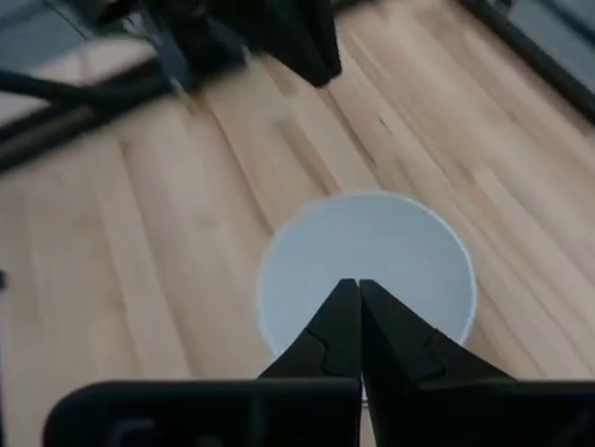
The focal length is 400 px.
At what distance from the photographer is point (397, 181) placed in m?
0.47

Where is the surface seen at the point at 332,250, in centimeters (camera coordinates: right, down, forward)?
(2.9, 2.1, 31.9)

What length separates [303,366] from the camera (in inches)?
2.40

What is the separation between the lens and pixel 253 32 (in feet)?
0.76

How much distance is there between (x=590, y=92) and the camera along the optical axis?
464mm

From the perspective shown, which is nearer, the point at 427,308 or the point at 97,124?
the point at 427,308

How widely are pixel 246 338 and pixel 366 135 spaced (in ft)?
0.95

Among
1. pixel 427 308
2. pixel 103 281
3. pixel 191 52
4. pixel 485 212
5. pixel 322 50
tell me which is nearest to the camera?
pixel 322 50

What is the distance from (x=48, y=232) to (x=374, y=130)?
0.44 m

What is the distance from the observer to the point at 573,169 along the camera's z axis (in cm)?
43.8

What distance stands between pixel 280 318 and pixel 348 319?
211 millimetres

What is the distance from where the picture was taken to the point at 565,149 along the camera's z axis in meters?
0.45

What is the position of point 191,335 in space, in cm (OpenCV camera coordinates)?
(-11.2, 12.0, 43.7)

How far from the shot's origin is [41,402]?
1.426ft

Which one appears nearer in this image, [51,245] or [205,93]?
[51,245]

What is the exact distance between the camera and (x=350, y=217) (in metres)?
0.32

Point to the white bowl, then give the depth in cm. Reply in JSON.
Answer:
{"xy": [365, 268], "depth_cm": 31.7}

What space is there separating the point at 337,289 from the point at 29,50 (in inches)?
32.89
